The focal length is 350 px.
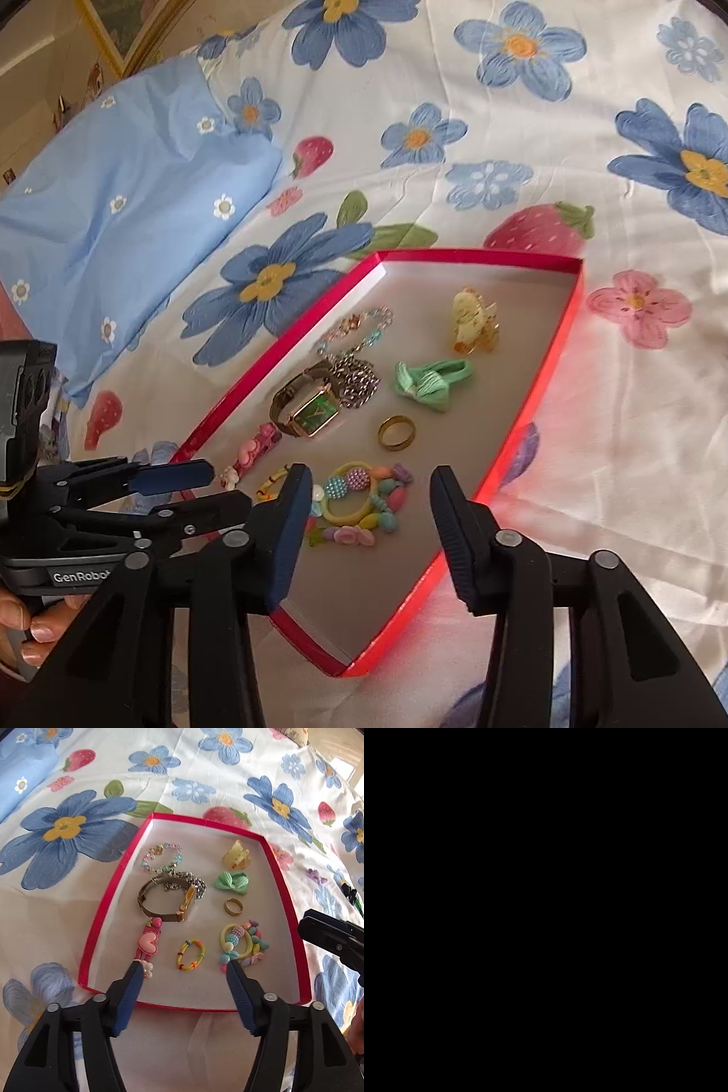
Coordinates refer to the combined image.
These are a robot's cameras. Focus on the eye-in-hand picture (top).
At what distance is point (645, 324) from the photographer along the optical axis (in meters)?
0.176

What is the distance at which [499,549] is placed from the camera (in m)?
0.070

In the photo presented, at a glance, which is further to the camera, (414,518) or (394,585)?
(414,518)

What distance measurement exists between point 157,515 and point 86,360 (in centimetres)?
56.8

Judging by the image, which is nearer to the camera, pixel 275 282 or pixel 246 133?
pixel 275 282

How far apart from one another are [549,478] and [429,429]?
7.5cm

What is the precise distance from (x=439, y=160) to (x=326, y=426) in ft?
1.333

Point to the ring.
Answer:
(396, 432)

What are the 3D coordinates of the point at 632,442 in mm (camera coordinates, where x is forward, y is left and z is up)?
(136, -139, -39)

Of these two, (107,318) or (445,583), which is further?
(107,318)

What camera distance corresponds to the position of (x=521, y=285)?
247 mm

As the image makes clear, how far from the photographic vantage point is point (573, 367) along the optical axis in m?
0.182

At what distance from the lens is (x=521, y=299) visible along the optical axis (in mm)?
237

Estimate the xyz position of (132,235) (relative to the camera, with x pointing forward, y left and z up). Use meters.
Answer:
(0.526, 0.448, 0.256)

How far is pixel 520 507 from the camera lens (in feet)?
0.458

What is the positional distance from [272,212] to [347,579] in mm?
587

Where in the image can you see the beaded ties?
(360, 505)

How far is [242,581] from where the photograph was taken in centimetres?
6.5

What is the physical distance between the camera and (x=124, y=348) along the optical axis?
501mm
